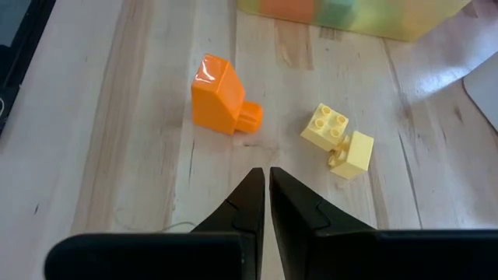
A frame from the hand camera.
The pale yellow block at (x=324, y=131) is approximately 29 mm in width.
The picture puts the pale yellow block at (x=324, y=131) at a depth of 228 mm.
